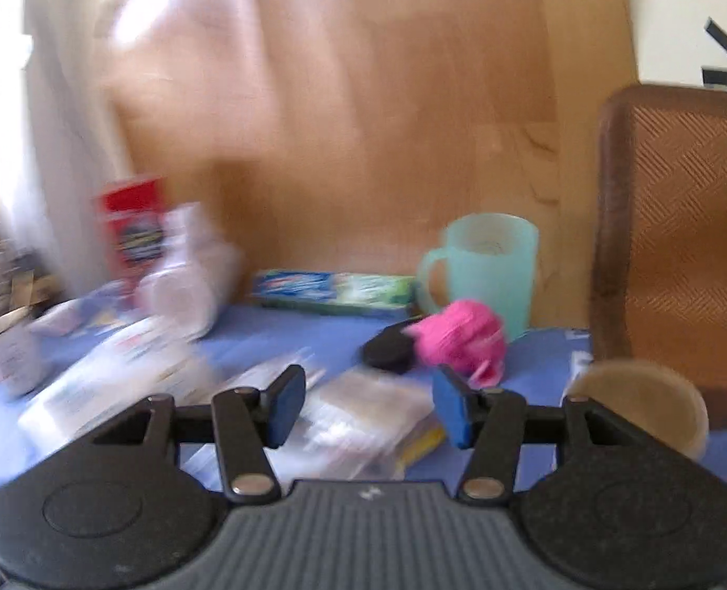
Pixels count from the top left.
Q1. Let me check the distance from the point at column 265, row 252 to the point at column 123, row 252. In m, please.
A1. 0.199

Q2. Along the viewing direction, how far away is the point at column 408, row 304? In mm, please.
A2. 388

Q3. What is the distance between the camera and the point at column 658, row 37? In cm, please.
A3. 22.8

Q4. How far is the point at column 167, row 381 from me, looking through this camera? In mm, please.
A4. 269

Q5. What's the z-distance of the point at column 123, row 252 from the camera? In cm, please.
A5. 42.8

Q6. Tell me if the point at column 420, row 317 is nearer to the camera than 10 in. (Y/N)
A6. N

